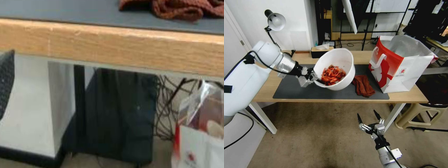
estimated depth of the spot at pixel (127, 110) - 4.6 ft.
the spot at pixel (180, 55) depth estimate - 0.6 ft.
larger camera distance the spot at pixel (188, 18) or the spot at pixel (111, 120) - The spot at pixel (111, 120).
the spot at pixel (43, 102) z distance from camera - 3.6 ft.
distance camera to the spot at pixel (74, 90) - 4.3 ft.
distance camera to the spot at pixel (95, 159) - 4.1 ft.
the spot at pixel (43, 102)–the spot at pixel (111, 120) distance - 1.3 ft.
